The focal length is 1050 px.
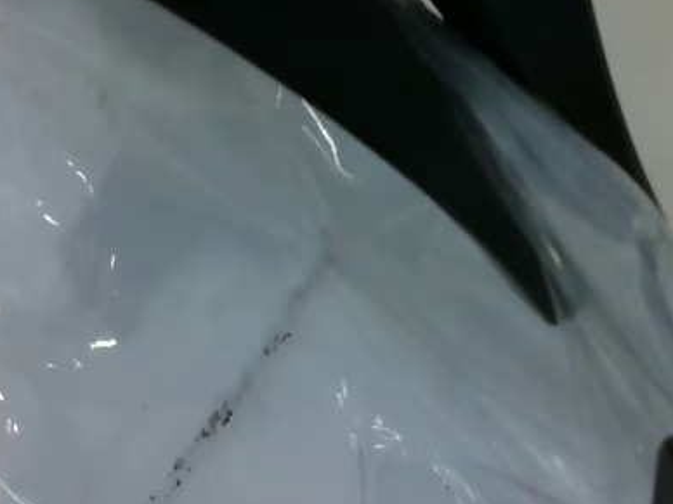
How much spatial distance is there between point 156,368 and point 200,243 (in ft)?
0.119

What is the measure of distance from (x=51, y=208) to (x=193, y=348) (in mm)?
61

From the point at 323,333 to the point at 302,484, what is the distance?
0.040m

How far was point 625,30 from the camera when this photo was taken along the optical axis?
12.60 inches

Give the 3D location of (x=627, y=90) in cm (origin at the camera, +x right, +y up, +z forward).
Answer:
(8.6, 4.8, 31.4)

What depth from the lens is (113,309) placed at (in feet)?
0.962

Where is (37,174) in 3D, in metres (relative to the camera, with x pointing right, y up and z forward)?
(-0.087, 0.023, 0.307)

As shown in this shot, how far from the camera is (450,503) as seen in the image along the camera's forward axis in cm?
26.7

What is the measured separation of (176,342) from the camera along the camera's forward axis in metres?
0.288

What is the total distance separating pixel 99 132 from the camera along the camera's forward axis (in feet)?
0.986

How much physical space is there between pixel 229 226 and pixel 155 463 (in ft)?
0.220

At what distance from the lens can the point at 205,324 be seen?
0.288 meters

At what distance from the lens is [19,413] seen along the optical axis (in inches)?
11.50

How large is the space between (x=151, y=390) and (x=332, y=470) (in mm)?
54

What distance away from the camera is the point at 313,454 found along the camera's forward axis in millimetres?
276

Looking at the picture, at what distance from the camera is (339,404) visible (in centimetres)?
27.8

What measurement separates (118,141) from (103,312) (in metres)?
0.049

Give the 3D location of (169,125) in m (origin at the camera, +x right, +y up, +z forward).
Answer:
(-0.047, 0.036, 0.296)
